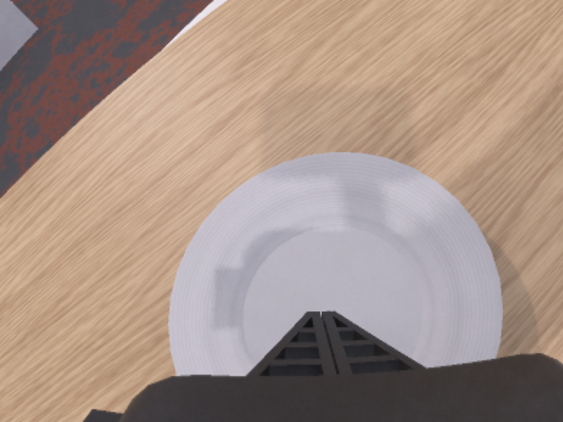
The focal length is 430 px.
[INFO] the point at 374,316 observed depth: 18 cm
[INFO] the plate seen at 339,260 range from camera: 19 cm
[INFO] depth to the point at 346,227: 20 cm
[INFO] sensor-to-point at 79,62 distance: 163 cm
[INFO] proximity winner the point at 88,250 vs the point at 277,309: the point at 277,309
[INFO] the point at 275,187 depth estimate: 20 cm
[INFO] direct distance the point at 275,187–the plate seen at 339,260: 5 cm
